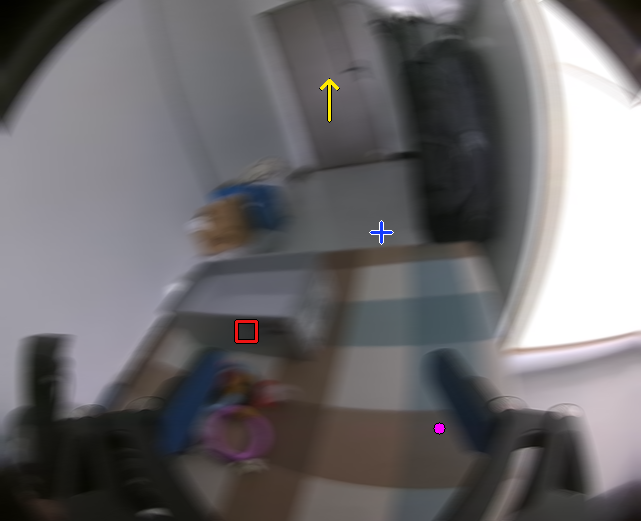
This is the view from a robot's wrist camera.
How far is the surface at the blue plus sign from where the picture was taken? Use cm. ~119.4 cm.
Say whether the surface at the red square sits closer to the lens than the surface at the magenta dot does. No.
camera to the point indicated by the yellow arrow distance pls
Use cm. ~179.0 cm.
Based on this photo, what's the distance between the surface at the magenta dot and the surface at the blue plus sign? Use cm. ~112.2 cm.
